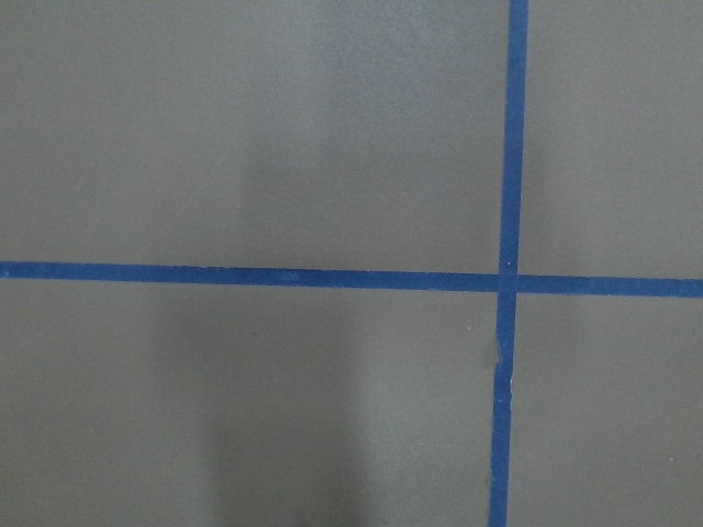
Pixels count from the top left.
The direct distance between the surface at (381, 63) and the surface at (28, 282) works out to 23.9 cm.
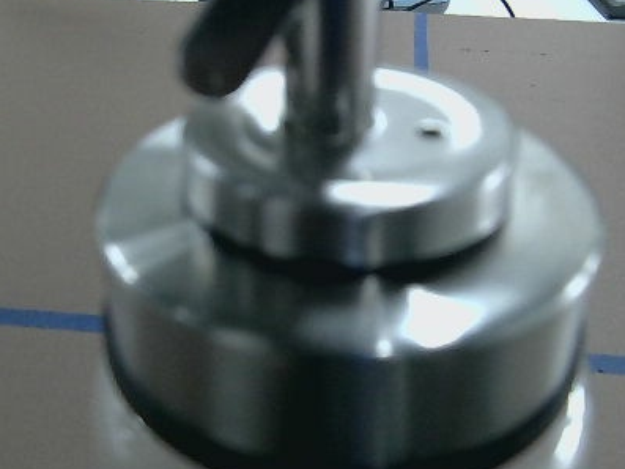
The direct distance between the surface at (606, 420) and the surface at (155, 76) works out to 36.4 cm.
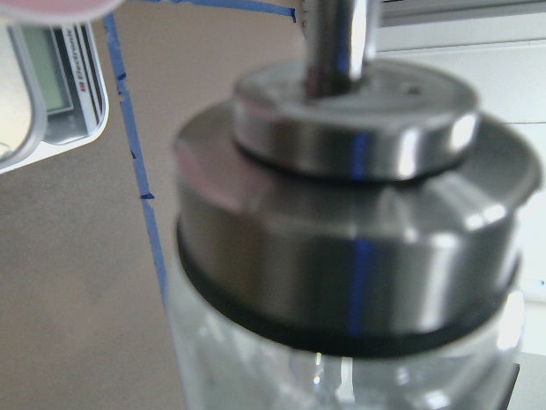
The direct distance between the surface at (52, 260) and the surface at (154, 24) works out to 16.8 cm.
